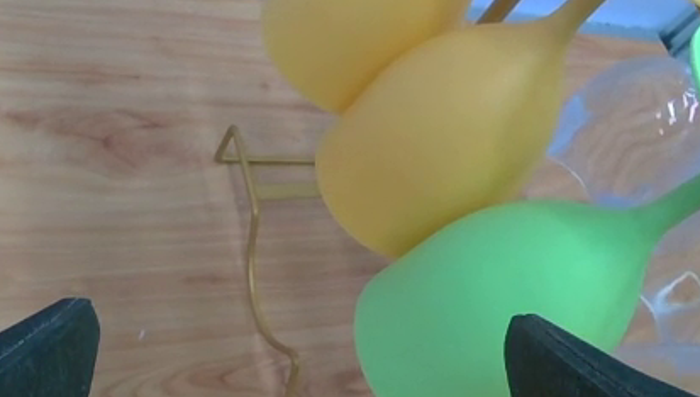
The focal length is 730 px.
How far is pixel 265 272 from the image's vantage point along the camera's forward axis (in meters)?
0.500

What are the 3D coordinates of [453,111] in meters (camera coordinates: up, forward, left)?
(0.033, 0.283, -0.039)

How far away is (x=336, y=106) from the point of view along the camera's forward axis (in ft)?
1.140

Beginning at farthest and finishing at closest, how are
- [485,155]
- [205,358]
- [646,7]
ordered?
[646,7] > [205,358] > [485,155]

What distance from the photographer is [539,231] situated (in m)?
0.257

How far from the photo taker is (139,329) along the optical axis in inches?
17.26

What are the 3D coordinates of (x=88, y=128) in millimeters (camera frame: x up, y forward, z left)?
(48, 495, 180)

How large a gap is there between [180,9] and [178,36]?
0.031 metres

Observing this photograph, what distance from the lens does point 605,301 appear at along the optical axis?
24.7 cm

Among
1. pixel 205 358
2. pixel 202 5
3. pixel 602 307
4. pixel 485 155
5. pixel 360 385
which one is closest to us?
pixel 602 307

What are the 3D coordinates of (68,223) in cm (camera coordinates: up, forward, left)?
(-1.6, 45.3, 17.9)

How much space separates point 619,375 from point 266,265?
1.340 feet

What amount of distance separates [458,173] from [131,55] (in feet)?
1.121

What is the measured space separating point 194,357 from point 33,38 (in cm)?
25.7

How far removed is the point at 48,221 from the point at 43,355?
358 mm

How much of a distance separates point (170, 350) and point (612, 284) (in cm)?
28.5

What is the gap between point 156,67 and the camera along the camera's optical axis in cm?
54.8

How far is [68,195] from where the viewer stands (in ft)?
1.516

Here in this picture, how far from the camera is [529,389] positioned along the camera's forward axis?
5.32 inches

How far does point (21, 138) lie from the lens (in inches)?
18.41

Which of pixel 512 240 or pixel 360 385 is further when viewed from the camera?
pixel 360 385

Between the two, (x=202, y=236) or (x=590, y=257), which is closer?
(x=590, y=257)

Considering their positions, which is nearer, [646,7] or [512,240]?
[512,240]
